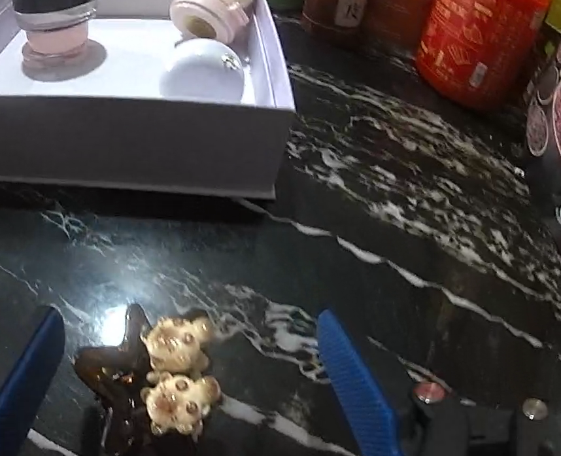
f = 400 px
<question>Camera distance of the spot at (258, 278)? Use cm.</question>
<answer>19.1 cm</answer>
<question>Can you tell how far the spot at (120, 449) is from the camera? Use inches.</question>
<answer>4.6 in</answer>
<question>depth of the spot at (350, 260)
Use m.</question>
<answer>0.211 m</answer>
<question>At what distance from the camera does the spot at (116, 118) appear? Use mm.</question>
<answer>168 mm</answer>
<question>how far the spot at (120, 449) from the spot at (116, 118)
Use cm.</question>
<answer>14.1 cm</answer>
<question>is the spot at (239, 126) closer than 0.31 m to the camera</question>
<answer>Yep</answer>
